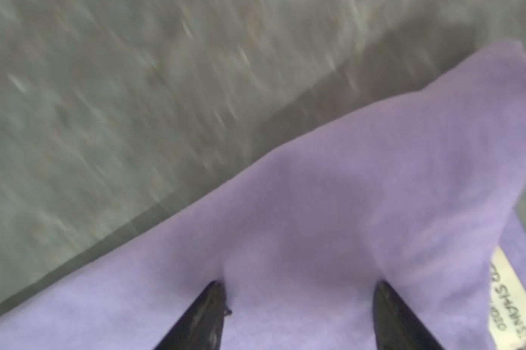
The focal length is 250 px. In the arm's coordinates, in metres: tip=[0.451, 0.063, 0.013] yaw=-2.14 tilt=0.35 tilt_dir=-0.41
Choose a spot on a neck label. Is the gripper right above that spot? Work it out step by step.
Neck label: pixel (510, 306)
Where the gripper would land: (296, 293)
Gap right in the picture ~ 0.079 m
Gap up in the picture ~ -0.004 m
Picture right, in the arm's axes = (cos(yaw), sin(yaw)) = (cos(-2.14), sin(-2.14)) = (-0.539, -0.842)
Picture up, in the arm's axes = (-sin(yaw), cos(yaw)) = (0.842, -0.539)
Move = gap right * picture right + gap up * picture up = 0.079 * (-0.539, -0.842) + (-0.004) * (0.842, -0.539) = (-0.046, -0.064) m
Goal = tip + move = (0.451, 0.063) + (-0.046, -0.064) = (0.405, -0.001) m
Length of the move = sqrt((-0.046)**2 + (-0.064)**2) = 0.079 m
Lined up (within 0.02 m)? 0.079 >= 0.02, so no
